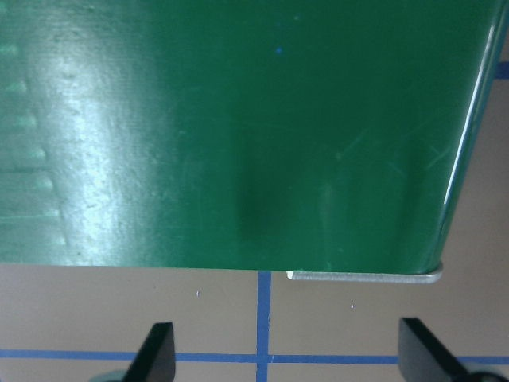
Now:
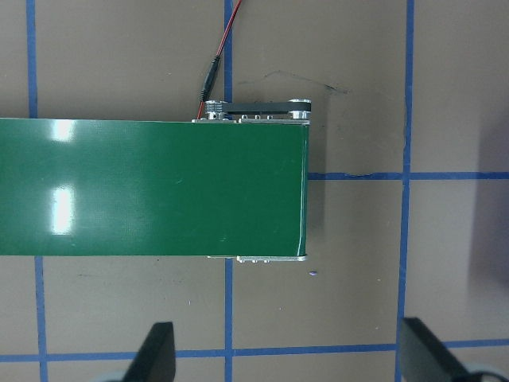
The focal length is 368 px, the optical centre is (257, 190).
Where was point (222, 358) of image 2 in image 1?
[252, 365]
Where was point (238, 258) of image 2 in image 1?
[291, 273]
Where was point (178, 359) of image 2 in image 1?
[181, 362]
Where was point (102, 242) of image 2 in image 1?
out of view
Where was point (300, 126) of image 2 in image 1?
out of view
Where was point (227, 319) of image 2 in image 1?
[260, 318]
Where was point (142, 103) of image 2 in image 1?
out of view
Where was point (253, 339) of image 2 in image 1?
[302, 344]
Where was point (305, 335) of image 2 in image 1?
[387, 342]
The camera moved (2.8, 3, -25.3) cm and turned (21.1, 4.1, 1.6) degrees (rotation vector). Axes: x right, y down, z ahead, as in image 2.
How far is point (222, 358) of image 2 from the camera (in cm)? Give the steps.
Same point in image 1: (252, 365)
Lens distortion: small
Corrected for the turn = (252, 365) rotated by (-21.1, -4.1, -1.6) degrees = (228, 580)
Shift in y = 580 - 358 = 222 px
Pixels from centre = 580 - 190 = 390 px
Depth = (focal length * move down - pixels from centre * move ahead) / shift = (368 * 3 - 390 * (-25.3)) / 222 = (1104 - (-9867)) / 222 = 10971 / 222 = 49.4 cm
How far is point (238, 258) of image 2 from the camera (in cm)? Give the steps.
Same point in image 1: (291, 273)
Lens distortion: small
Corrected for the turn = (291, 273) rotated by (-21.1, -4.1, -1.6) degrees = (273, 435)
Shift in y = 435 - 258 = 177 px
Pixels from centre = 435 - 190 = 245 px
Depth = (focal length * move down - pixels from centre * move ahead) / shift = (368 * 3 - 245 * (-25.3)) / 177 = (1104 - (-6198.5)) / 177 = 7302.5 / 177 = 41.3 cm
